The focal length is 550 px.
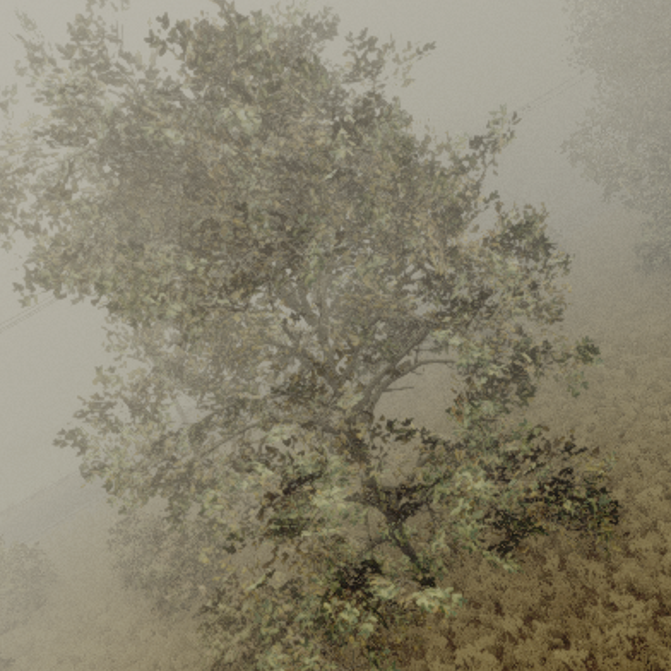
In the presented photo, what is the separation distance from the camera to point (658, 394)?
18137 millimetres

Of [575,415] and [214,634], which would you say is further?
[575,415]

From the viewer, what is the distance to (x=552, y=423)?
62.5ft

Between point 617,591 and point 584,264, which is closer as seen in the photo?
point 617,591

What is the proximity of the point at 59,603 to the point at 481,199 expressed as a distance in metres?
21.7

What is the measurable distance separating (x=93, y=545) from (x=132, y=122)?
22.7m

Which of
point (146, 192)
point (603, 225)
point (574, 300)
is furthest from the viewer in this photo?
point (603, 225)

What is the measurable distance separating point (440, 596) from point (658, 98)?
91.3 ft

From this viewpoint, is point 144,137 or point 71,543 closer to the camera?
point 144,137

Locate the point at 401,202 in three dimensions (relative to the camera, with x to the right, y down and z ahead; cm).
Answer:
(116, -240, 1011)

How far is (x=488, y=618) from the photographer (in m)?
12.3

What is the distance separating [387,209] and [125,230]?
503 centimetres

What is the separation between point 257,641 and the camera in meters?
12.2

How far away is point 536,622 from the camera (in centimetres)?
1166

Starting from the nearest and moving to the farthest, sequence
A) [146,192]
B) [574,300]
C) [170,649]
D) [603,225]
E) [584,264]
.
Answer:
[146,192] → [170,649] → [574,300] → [584,264] → [603,225]

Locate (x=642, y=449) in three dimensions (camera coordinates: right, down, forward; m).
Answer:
(8.73, 3.27, 16.09)

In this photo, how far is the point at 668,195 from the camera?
80.6ft

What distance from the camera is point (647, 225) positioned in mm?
29840

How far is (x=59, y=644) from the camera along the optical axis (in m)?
18.0

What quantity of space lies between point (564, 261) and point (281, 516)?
24.8ft

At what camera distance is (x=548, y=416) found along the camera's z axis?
64.1ft

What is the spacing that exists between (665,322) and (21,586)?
2806 cm

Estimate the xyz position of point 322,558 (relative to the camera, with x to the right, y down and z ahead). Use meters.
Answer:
(-0.24, 3.77, 9.12)
